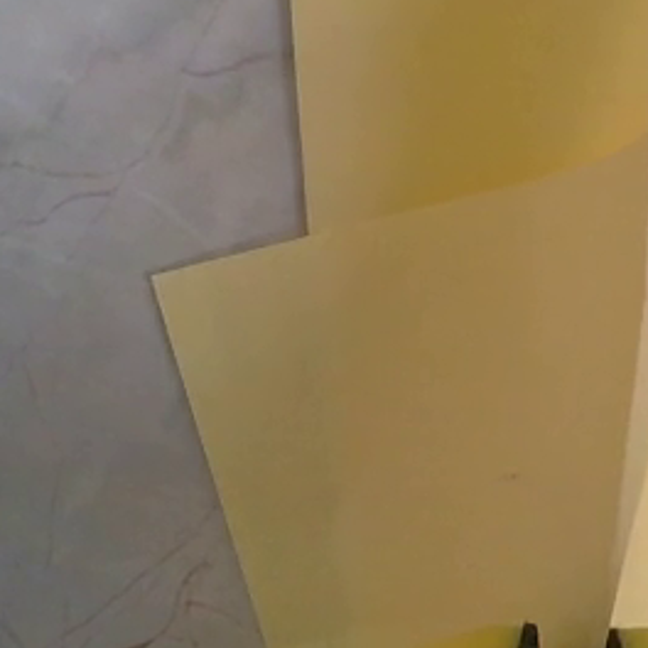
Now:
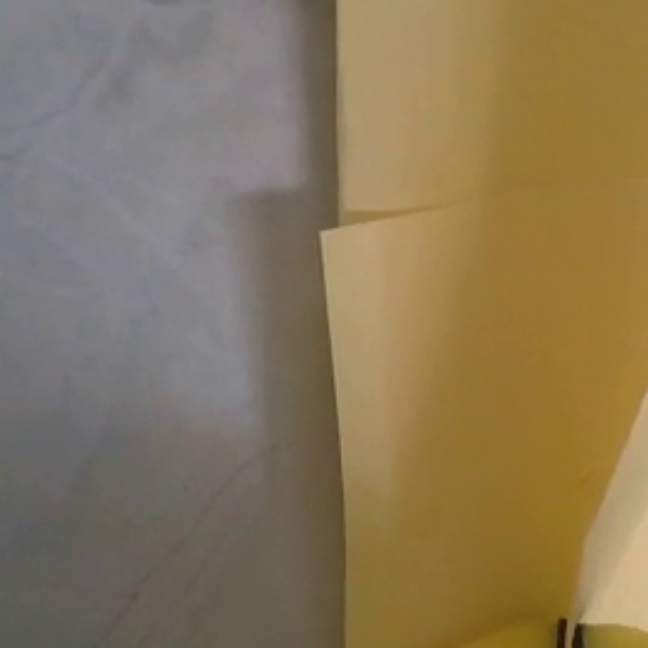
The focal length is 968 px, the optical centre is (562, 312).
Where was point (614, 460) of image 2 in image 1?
[622, 415]
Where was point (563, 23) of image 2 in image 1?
[535, 53]
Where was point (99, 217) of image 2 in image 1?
[172, 231]
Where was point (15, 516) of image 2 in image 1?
[125, 444]
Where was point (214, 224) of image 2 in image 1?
[257, 232]
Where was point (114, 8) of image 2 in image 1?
[173, 84]
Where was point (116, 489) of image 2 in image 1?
[196, 427]
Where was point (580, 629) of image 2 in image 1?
on the gripper
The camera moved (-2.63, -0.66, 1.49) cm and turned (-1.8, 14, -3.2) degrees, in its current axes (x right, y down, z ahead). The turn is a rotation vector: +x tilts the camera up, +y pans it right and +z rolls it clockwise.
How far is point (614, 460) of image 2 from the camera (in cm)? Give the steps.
Match in image 1: (622, 415)
Lens distortion: small
Corrected for the turn = (622, 415) rotated by (1.8, -14, 3.2) degrees = (379, 382)
Shift in x = 379 − 614 = -235 px
Pixels from centre = 379 − 562 = -183 px
Depth = (focal length × move right − pixels from centre × move ahead) / shift = (968 × (-2.63) − (-183) × 1.49) / (-235) = (-2545.84 − (-272.67)) / (-235) = -2273.17 / (-235) = 9.7 cm
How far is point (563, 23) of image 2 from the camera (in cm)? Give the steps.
Match in image 1: (535, 53)
Lens distortion: small
Corrected for the turn = (535, 53) rotated by (1.8, -14, 3.2) degrees = (307, 2)
Shift in x = 307 − 563 = -256 px
Pixels from centre = 307 − 562 = -255 px
Depth = (focal length × move right − pixels from centre × move ahead) / shift = (968 × (-2.63) − (-255) × 1.49) / (-256) = (-2545.84 − (-379.95)) / (-256) = -2165.89 / (-256) = 8.5 cm
